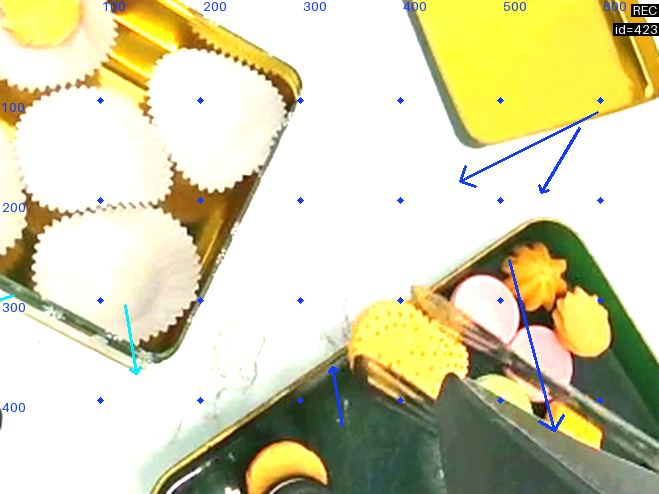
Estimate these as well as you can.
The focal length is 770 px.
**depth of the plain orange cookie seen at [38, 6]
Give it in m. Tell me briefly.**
Its depth is about 0.382 m.

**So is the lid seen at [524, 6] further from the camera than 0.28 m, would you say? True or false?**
True.

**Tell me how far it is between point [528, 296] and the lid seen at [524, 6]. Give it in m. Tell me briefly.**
Approximately 0.204 m.

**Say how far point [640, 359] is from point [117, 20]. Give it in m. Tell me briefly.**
Roughly 0.366 m in a straight line.

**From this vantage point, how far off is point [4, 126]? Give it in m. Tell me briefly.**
Roughly 0.371 m.

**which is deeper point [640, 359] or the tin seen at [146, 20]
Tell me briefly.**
Point [640, 359] is more distant.

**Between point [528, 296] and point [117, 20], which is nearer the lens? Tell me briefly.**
Point [117, 20], it seems.

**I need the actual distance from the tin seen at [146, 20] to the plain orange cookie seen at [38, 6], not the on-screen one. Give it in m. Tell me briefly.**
roughly 0.056 m

